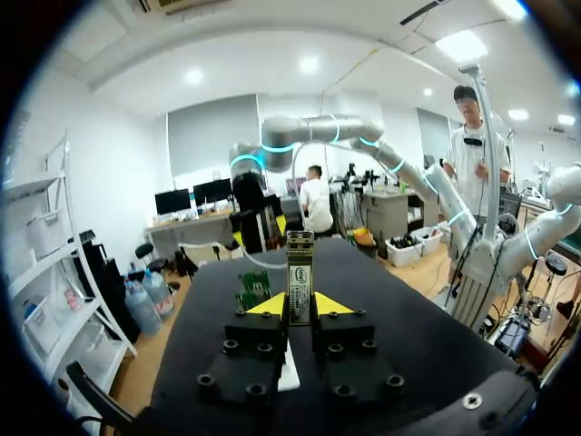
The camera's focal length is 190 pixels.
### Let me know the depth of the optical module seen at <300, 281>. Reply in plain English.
Measured from the camera, the optical module seen at <300, 281> is 10.7 centimetres away.

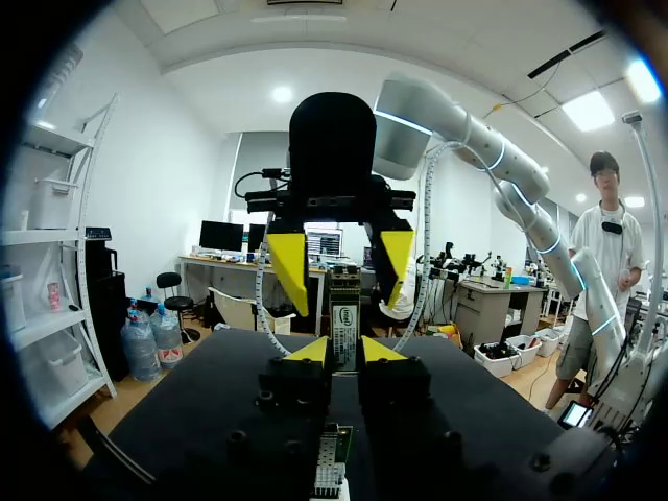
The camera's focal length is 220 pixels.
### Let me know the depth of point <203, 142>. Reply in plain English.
Measured from the camera, point <203, 142> is 223.8 centimetres away.

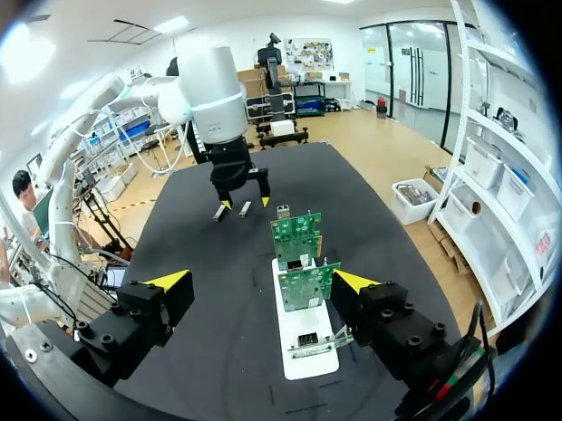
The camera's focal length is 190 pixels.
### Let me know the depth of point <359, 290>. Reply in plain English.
Measured from the camera, point <359, 290> is 7.8 centimetres away.

